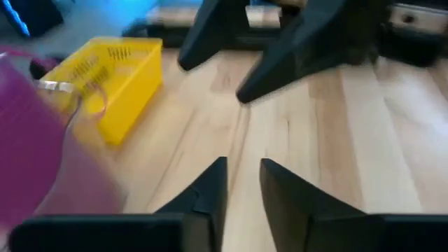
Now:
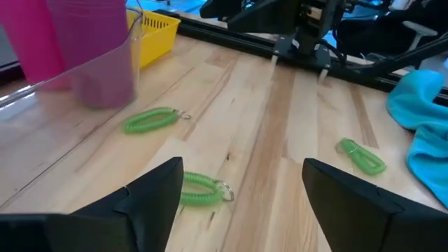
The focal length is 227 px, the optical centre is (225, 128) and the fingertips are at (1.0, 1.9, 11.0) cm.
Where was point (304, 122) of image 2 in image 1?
[384, 170]
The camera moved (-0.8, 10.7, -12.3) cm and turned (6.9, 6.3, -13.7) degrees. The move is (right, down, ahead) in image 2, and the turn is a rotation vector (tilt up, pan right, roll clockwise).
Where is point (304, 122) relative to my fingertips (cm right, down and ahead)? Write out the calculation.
Match in image 1: (384, 170)
Lens distortion: small
Without the rotation = (384, 170) rotated by (-6.9, -6.3, 13.7) degrees = (338, 228)
Disparity in y = 228 - 122 = 106 px
Pixels from centre = 228 - 128 = 100 px
Depth = (focal length * move down - pixels from centre * move ahead) / disparity = (227 * 10.7 - 100 * (-12.3)) / 106 = (2428.9 - (-1230)) / 106 = 3658.9 / 106 = 34.5 cm
Right of the camera = (x - centre x) * depth / focal length = (304 - 225) * 34.5 / 227 = 12.0 cm
Down from the camera = (y - centre y) * depth / focal length = (122 - 128) * 34.5 / 227 = -0.9 cm
From the fingertips = (right, down, depth) - fingertips = (12.0, -0.9, 34.5) - (1.0, 1.9, 11.0) = (11.0, -2.8, 23.5) cm
Between the fingers? no
